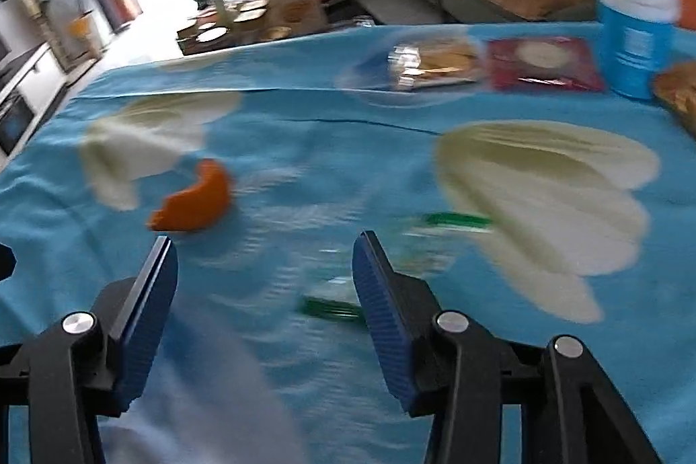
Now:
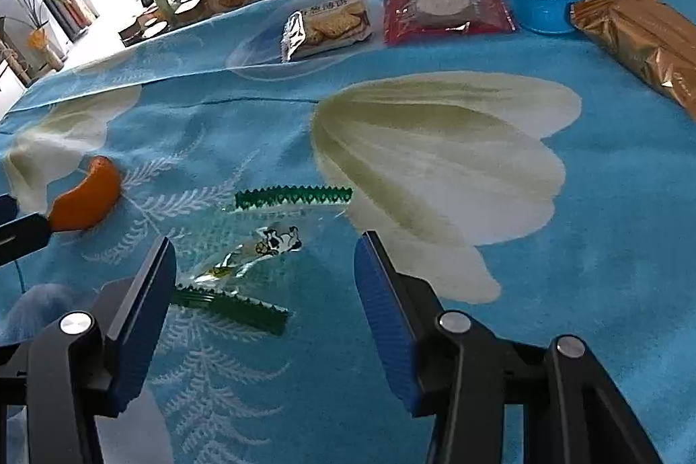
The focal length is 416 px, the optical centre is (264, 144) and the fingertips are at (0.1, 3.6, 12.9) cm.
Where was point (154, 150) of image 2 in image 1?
[265, 160]
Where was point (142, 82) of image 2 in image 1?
[241, 89]
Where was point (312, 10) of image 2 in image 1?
[421, 44]
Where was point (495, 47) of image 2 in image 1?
[590, 104]
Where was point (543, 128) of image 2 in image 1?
[630, 181]
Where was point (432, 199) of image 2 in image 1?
[548, 234]
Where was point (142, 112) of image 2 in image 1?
[248, 120]
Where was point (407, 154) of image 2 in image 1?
[523, 192]
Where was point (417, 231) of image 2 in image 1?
[537, 261]
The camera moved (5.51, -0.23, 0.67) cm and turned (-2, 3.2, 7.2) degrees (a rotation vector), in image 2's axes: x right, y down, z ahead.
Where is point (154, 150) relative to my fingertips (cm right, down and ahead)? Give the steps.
Same point in image 1: (265, 160)
Lens distortion: small
Without the rotation = (265, 160) rotated by (2, -3.2, -7.2) degrees = (243, 147)
Parallax in x = 243 - 154 = 89 px
Pixels from centre = 243 - 264 = -21 px
Depth = (focal length · move right - pixels from centre · move ahead) / parallax = (416 · 5.51 - (-21) · 0.67) / 89 = (2292.16 - (-14.07)) / 89 = 2306.23 / 89 = 25.9 cm
Right of the camera ≈ -7.0 cm
Down from the camera ≈ 0.3 cm
Offset = (right, down, depth) - fingertips = (-7.0, 0.3, 25.9) - (0.1, 3.6, 12.9) = (-7.1, -3.3, 13.0) cm
Between the fingers? no
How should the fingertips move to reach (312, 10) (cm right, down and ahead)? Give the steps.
Same point in image 1: (421, 44)
Lens distortion: too large to triangulate
Estimated depth ≈ 27.3 cm
Right of the camera ≈ 3.3 cm
Down from the camera ≈ -9.2 cm
Offset = (right, down, depth) - fingertips = (3.3, -9.2, 27.3) - (0.1, 3.6, 12.9) = (3.2, -12.8, 14.4) cm
Between the fingers? no
